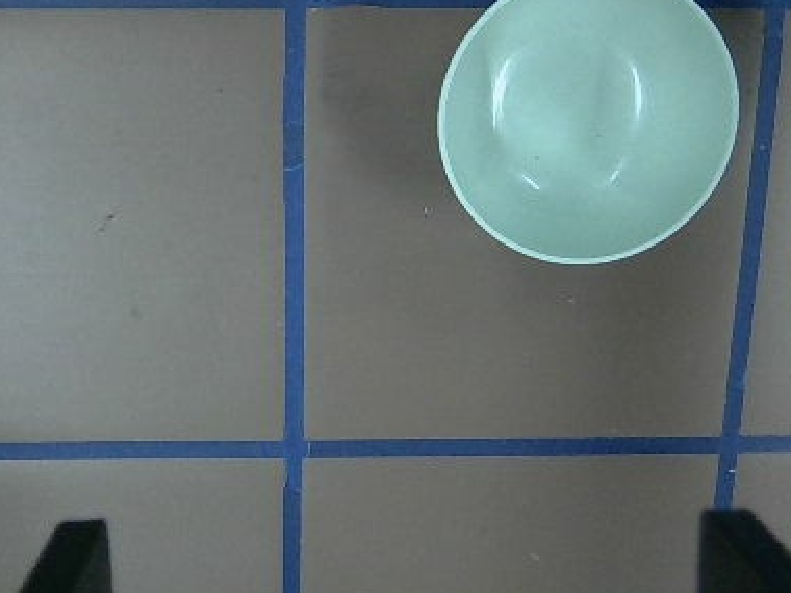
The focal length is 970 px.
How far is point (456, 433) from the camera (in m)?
0.523
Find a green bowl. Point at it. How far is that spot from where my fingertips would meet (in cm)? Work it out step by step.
Where the fingertips would meet: pixel (398, 535), depth ≈ 16.0 cm
Green bowl: pixel (588, 105), depth ≈ 47.9 cm
Forward = object depth - fingertip depth = 47.9 - 16.0 = 31.9 cm
Right of the fingertips ≈ 11.7 cm
Down from the fingertips ≈ -9.8 cm
Straight-line distance = √(forward² + right² + down²) = √(31.9² + 11.7² + (-9.8)²) = 35.4 cm
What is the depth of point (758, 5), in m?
0.478
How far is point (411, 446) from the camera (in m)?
0.524
